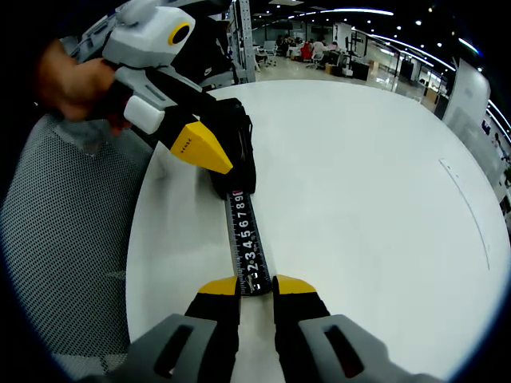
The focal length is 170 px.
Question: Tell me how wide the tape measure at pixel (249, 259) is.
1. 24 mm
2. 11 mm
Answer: 1

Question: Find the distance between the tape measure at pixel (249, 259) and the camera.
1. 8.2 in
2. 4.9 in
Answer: 2

